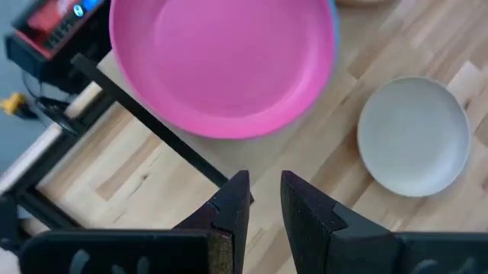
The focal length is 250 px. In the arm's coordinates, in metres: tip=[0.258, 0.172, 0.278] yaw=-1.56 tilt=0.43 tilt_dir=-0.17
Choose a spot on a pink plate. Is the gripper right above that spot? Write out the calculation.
Pink plate: pixel (226, 60)
Spot straight below the gripper: (237, 165)
Offset right in the picture: about -0.019 m
Offset up in the picture: about 0.102 m
Picture right, in the arm's axes = (cos(yaw), sin(yaw)) = (cos(-1.56), sin(-1.56)) = (0.011, -1.000)
Picture up, in the arm's axes = (-sin(yaw), cos(yaw)) = (1.000, 0.011)
Move = offset right * picture right + offset up * picture up = -0.019 * (0.011, -1.000) + 0.102 * (1.000, 0.011) = (0.102, 0.020) m
New position = tip + move = (0.258, 0.172) + (0.102, 0.020) = (0.360, 0.192) m
Distance to move = sqrt(0.102^2 + 0.020^2) = 0.104 m
Lined up (within 0.02 m)? 0.104 >= 0.02, so no
